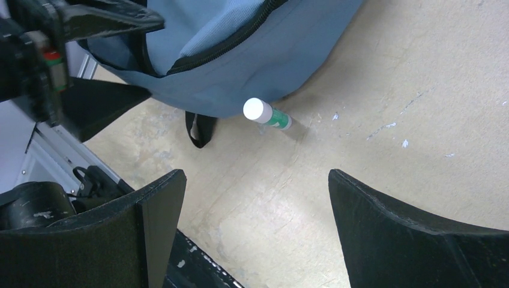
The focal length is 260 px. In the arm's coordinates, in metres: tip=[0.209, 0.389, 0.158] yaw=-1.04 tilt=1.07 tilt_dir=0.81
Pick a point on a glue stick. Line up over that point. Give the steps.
Glue stick: at (260, 112)
Going straight down, the gripper lands at: (319, 175)
Gap right in the picture: about -0.029 m
Gap up in the picture: about 0.054 m
Picture right, in the arm's axes = (cos(yaw), sin(yaw)) = (cos(-1.04), sin(-1.04)) = (0.506, -0.862)
Picture up, in the arm's axes = (-sin(yaw), cos(yaw)) = (0.862, 0.506)
Move = gap right * picture right + gap up * picture up = -0.029 * (0.506, -0.862) + 0.054 * (0.862, 0.506) = (0.032, 0.052) m
Goal = tip + move = (0.209, 0.389) + (0.032, 0.052) = (0.241, 0.441) m
Length of the move = sqrt(0.032^2 + 0.052^2) = 0.061 m
Lined up before moving (within 0.02 m)? 0.061 >= 0.02, so no
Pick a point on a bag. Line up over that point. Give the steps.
Bag: at (237, 50)
Going straight down, the gripper lands at: (319, 175)
Gap right in the picture: about -0.033 m
Gap up in the picture: about 0.097 m
Picture right, in the arm's axes = (cos(yaw), sin(yaw)) = (cos(-1.04), sin(-1.04)) = (0.506, -0.862)
Picture up, in the arm's axes = (-sin(yaw), cos(yaw)) = (0.862, 0.506)
Move = gap right * picture right + gap up * picture up = -0.033 * (0.506, -0.862) + 0.097 * (0.862, 0.506) = (0.067, 0.078) m
Goal = tip + move = (0.209, 0.389) + (0.067, 0.078) = (0.276, 0.467) m
Length of the move = sqrt(0.067^2 + 0.078^2) = 0.103 m
Lined up before moving (within 0.02 m)? 0.103 >= 0.02, so no
